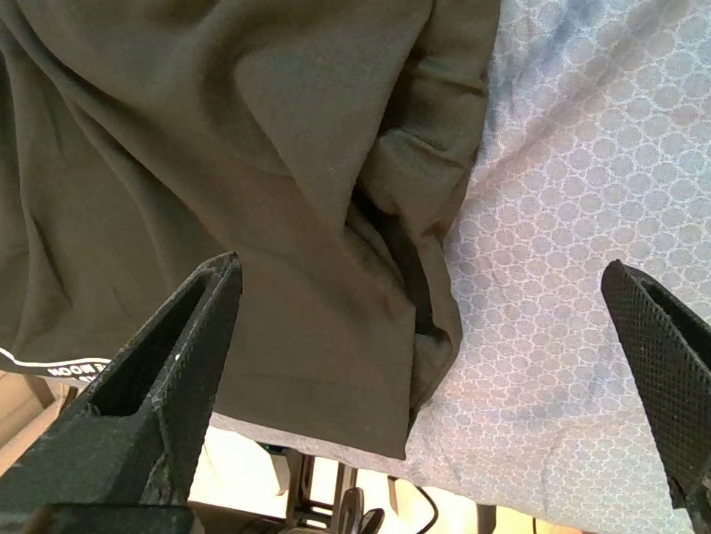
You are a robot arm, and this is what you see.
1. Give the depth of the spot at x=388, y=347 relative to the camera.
8.2 in
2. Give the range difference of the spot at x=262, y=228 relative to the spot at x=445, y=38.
2.5 in
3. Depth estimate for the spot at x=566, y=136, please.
5.9 in
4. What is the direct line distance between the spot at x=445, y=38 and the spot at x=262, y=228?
4.2 in
